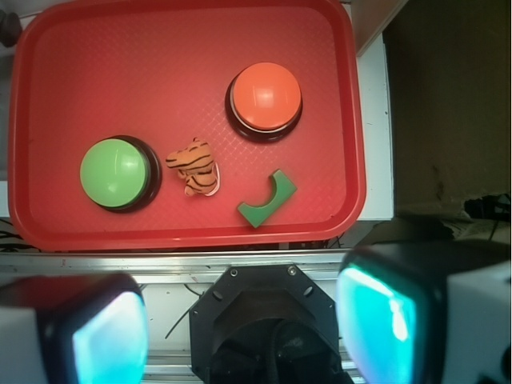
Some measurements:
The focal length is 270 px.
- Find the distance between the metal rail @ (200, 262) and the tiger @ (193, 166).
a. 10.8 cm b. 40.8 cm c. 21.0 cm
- a.
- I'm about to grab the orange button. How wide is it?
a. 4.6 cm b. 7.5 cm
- b.
